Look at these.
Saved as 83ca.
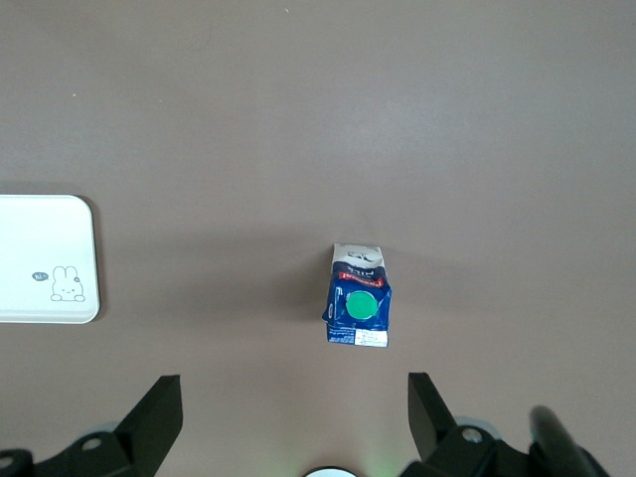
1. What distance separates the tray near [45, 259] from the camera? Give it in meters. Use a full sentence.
From the viewpoint of this photo, the tray near [45, 259] is 0.645 meters away.
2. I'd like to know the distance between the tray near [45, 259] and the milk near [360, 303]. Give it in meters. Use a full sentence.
The milk near [360, 303] lies at a distance from the tray near [45, 259] of about 0.554 meters.
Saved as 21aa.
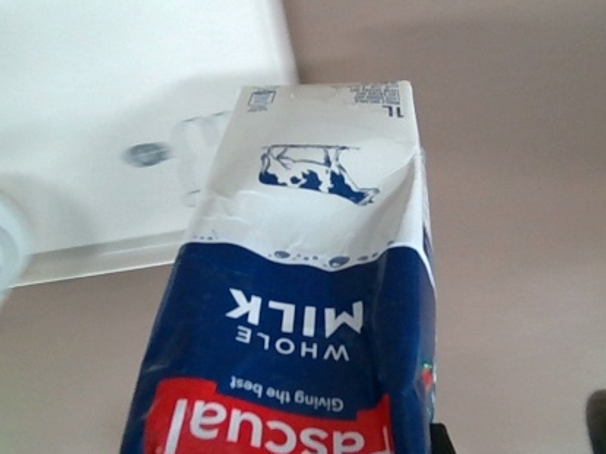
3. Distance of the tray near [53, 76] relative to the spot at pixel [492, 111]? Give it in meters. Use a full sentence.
The real-world distance between the spot at pixel [492, 111] and the tray near [53, 76] is approximately 0.265 meters.
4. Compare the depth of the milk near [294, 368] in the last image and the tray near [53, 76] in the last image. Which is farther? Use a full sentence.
Given the milk near [294, 368] in the last image and the tray near [53, 76] in the last image, the farther one from the lens is the tray.
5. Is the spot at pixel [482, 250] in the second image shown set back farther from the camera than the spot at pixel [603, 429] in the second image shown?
yep
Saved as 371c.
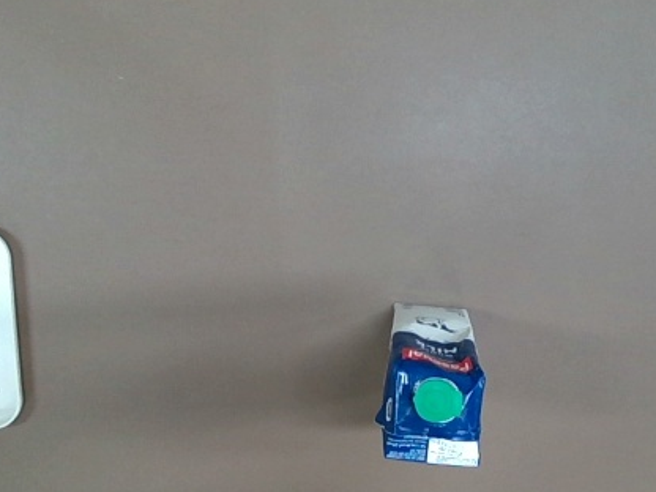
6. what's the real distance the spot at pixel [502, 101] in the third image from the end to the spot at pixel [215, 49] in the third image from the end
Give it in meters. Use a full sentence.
distance from the spot at pixel [502, 101] in the third image from the end to the spot at pixel [215, 49] in the third image from the end is roughly 0.443 meters
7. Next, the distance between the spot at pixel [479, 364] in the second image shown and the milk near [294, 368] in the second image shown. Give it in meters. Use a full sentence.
The milk near [294, 368] in the second image shown lies at a distance from the spot at pixel [479, 364] in the second image shown of about 0.391 meters.
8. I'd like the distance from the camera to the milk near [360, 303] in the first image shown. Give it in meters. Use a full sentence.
The milk near [360, 303] in the first image shown is at a depth of 0.434 meters.
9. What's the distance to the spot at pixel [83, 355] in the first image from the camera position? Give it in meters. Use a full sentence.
The spot at pixel [83, 355] in the first image lies at roughly 0.677 meters from the camera.
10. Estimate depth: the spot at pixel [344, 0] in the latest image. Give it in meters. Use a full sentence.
The estimated depth of the spot at pixel [344, 0] in the latest image from the camera is 0.602 meters.
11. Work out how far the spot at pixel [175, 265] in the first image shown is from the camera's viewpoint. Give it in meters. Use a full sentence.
The estimated depth of the spot at pixel [175, 265] in the first image shown from the camera is 0.643 meters.
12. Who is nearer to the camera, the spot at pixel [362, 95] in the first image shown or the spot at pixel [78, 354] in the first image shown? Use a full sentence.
The spot at pixel [362, 95] in the first image shown and the spot at pixel [78, 354] in the first image shown differ in depth, and the closer of them is the spot at pixel [362, 95] in the first image shown.
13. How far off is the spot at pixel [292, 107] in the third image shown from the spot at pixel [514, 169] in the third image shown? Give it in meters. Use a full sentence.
A straight line from the spot at pixel [514, 169] in the third image shown to the spot at pixel [292, 107] in the third image shown would be 0.227 meters long.
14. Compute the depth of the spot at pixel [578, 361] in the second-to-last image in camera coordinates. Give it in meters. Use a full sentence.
The spot at pixel [578, 361] in the second-to-last image lies at roughly 0.472 meters from the camera.
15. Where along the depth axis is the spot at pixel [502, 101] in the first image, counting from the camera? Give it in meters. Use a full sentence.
Measured from the camera, the spot at pixel [502, 101] in the first image is 0.580 meters away.
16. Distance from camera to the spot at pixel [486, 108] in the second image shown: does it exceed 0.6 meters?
nope
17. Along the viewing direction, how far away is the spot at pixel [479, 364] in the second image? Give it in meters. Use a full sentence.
The camera is separated from the spot at pixel [479, 364] in the second image by 0.478 meters.
